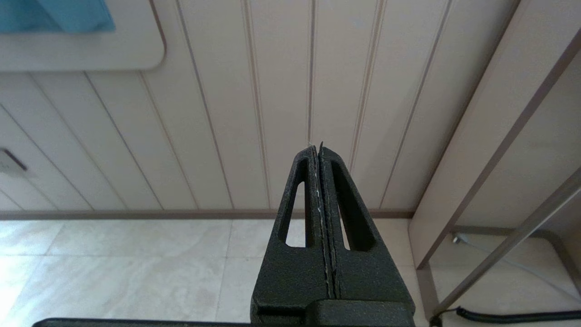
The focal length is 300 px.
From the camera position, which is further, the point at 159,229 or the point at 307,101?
the point at 159,229

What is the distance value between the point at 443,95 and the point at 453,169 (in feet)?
0.59

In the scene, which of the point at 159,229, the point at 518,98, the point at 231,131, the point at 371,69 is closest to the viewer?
the point at 518,98

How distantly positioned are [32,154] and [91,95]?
0.32 meters

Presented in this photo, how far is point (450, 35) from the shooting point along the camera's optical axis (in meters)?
0.57

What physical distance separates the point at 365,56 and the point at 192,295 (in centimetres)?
77.4

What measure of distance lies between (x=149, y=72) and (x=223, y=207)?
1.647 ft

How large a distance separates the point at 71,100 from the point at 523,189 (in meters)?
1.18

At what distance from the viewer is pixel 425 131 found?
750 mm

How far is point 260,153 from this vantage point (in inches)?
32.28

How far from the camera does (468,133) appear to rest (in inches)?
26.20

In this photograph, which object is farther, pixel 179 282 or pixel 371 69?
pixel 179 282

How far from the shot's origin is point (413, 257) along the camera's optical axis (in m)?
0.93

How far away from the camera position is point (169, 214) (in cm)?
102.2

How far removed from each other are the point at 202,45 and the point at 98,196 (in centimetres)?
67.0

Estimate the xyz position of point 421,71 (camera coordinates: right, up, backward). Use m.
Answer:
(0.276, 0.198, -0.631)

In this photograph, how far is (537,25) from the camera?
46.6 cm

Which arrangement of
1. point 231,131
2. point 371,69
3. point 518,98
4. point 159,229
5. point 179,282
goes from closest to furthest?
point 518,98, point 371,69, point 231,131, point 179,282, point 159,229

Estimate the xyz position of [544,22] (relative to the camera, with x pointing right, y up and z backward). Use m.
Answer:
(0.379, 0.215, -0.450)

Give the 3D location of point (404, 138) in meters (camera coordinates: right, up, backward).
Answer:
(0.291, 0.072, -0.767)

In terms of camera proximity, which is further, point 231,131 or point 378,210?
point 378,210

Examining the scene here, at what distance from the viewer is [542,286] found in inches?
34.00

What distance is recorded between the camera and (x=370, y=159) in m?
0.83
